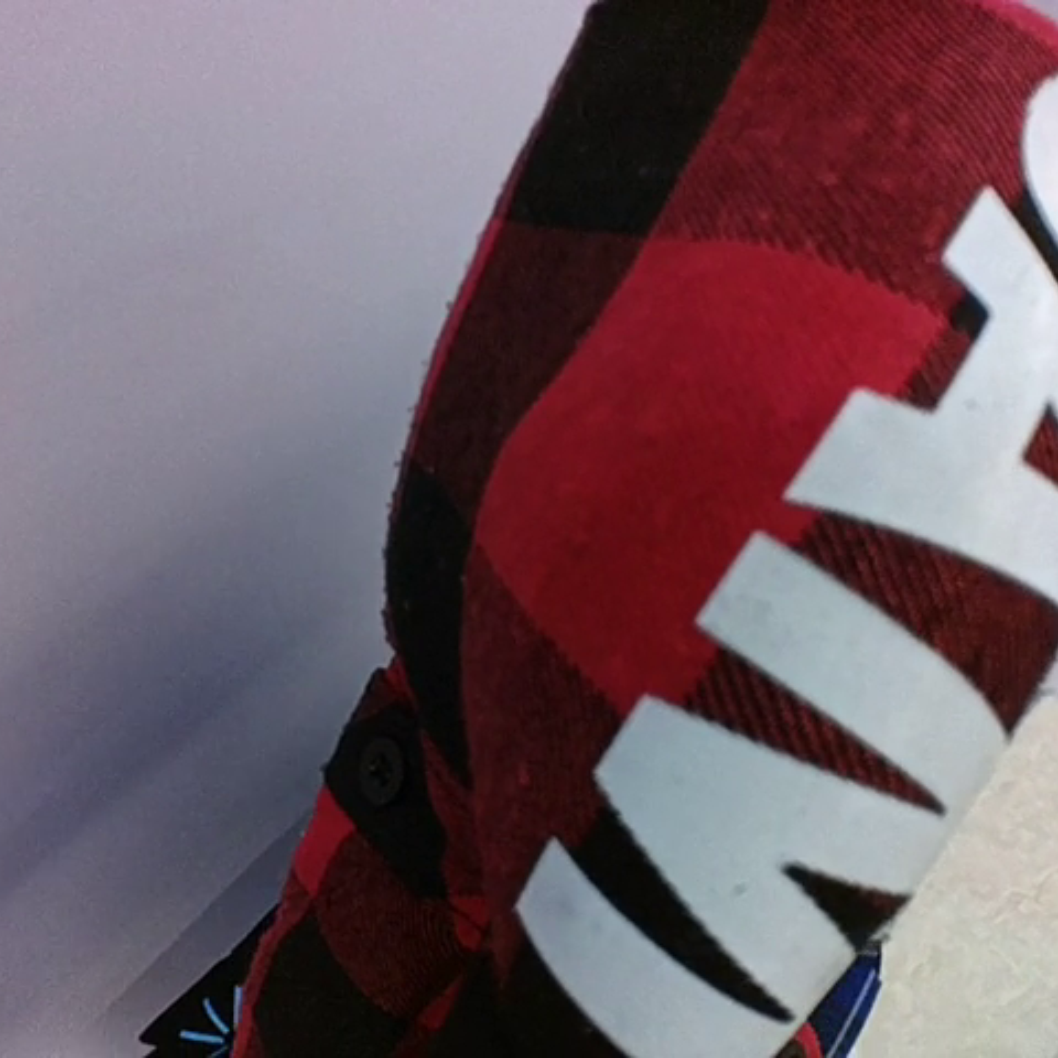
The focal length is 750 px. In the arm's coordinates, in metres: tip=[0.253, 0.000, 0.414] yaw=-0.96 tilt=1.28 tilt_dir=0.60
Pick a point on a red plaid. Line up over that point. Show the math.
Red plaid: pixel (719, 340)
Spot straight below the gripper: (596, 907)
Gap right in the picture ≈ 0.005 m
Gap up in the picture ≈ 0.012 m
Picture right, in the arm's axes = (cos(yaw), sin(yaw)) = (cos(-0.96), sin(-0.96)) = (0.574, -0.819)
Picture up, in the arm's axes = (-sin(yaw), cos(yaw)) = (0.819, 0.574)
Move = gap right × picture right + gap up × picture up = 0.005 × (0.574, -0.819) + 0.012 × (0.819, 0.574) = (0.013, 0.003) m
Target = tip + move = (0.253, 0.000) + (0.013, 0.003) = (0.266, 0.003) m
Distance to move = √(0.013² + 0.003²) = 0.013 m
Lined up already (within 0.02 m)? 0.013 < 0.02, so yes
